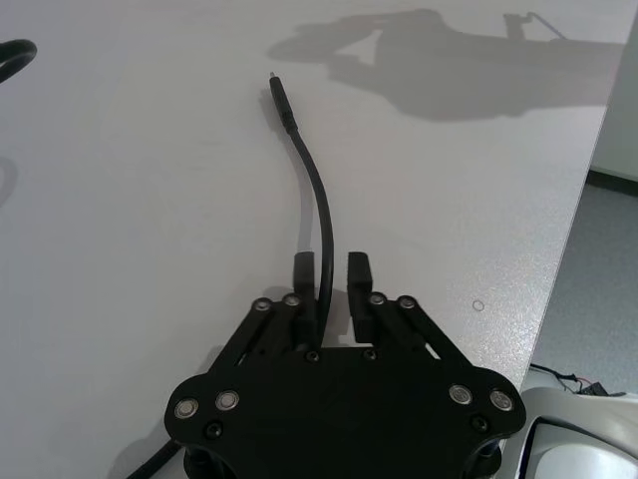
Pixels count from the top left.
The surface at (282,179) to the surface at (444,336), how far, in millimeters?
109 millimeters
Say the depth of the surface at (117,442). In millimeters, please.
141 millimeters
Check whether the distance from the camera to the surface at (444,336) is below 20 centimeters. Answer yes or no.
yes
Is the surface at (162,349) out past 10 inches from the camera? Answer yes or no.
no
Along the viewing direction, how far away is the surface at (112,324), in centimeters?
16.0 centimeters
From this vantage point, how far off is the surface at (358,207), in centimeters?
19.1 centimeters
